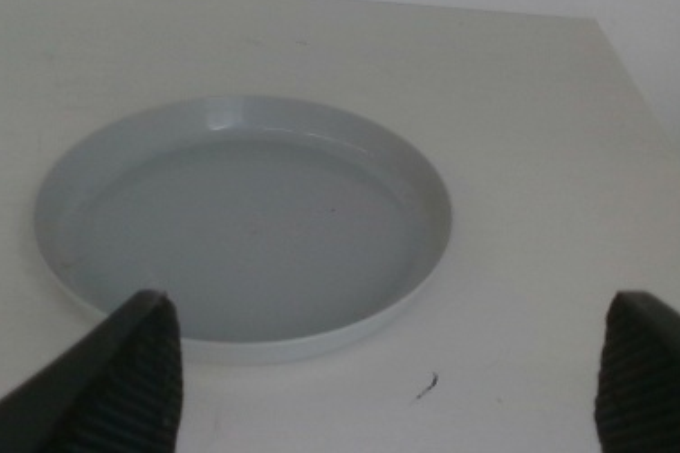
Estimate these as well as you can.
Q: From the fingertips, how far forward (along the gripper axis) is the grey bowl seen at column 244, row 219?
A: Roughly 25.4 cm.
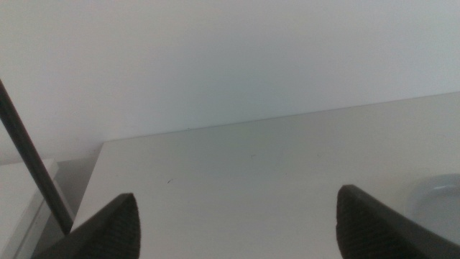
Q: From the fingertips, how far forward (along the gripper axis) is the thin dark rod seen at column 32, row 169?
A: Roughly 28.5 cm.
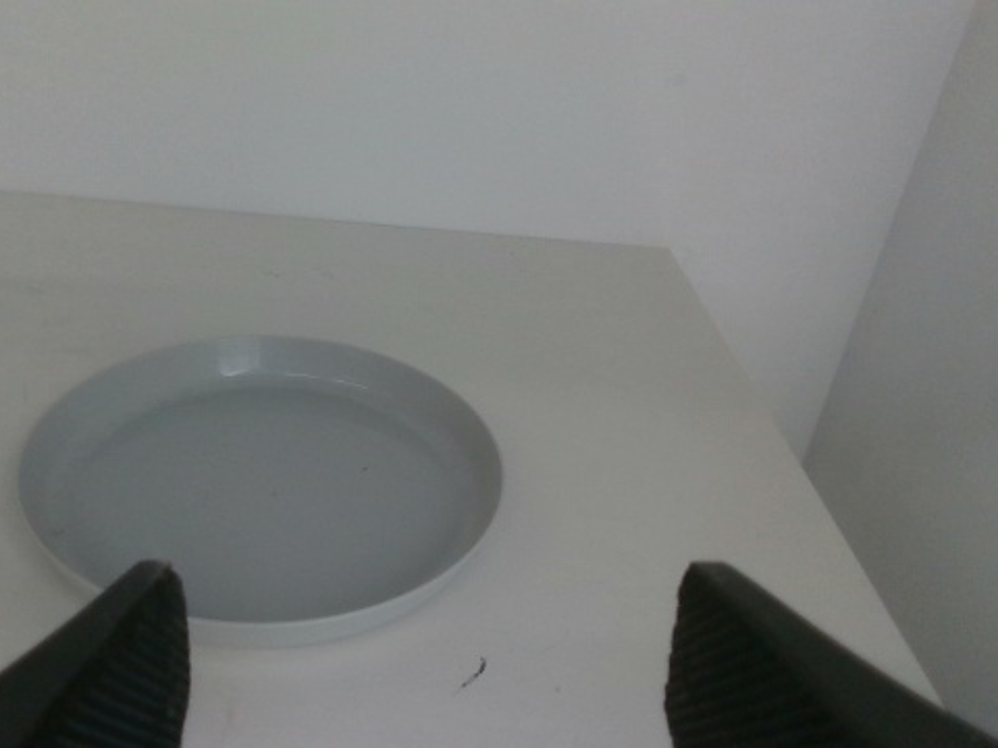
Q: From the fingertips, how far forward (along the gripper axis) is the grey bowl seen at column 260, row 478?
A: Roughly 25.4 cm.
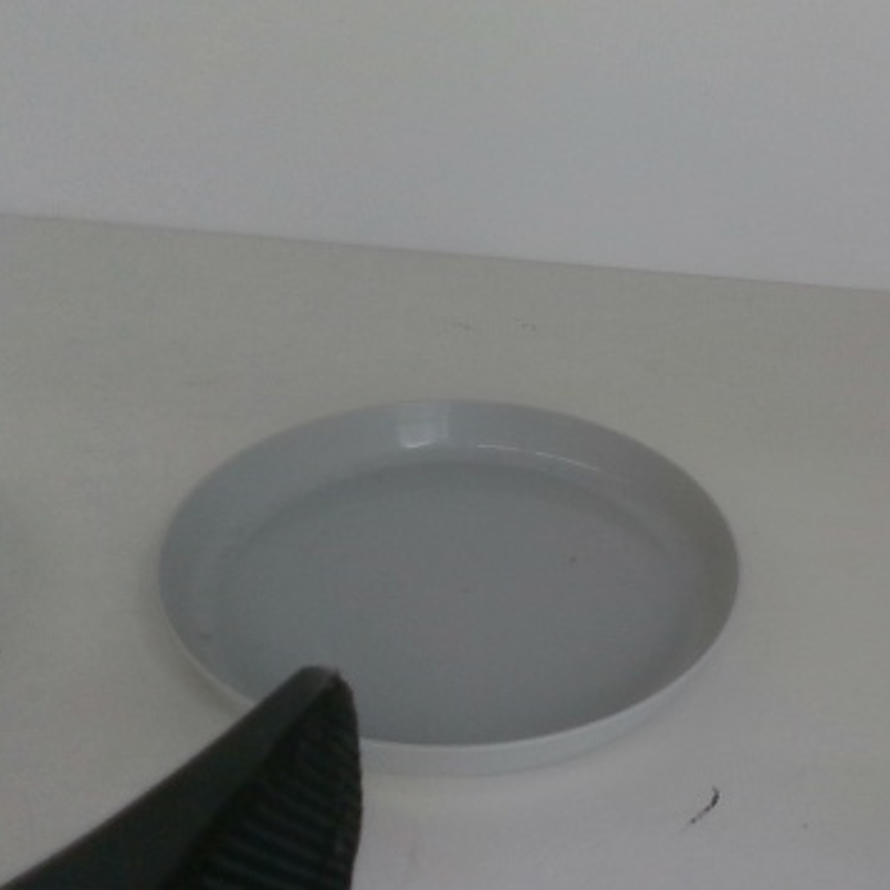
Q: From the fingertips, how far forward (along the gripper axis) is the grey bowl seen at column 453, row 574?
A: Roughly 25.3 cm.
